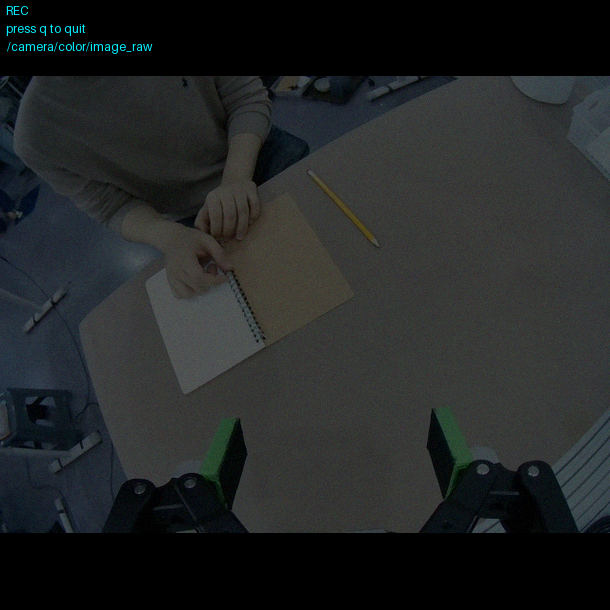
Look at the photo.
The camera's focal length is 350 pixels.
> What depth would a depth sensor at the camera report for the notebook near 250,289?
0.492 meters.
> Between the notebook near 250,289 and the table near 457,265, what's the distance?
0.292 meters.
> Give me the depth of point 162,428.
0.464 meters.
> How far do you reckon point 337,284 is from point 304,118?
1.665 meters.
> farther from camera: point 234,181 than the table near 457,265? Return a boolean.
True
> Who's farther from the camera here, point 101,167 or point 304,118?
Point 304,118.
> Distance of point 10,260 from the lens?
2.139 meters.
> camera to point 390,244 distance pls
0.462 meters.
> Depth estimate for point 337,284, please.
0.463 meters.
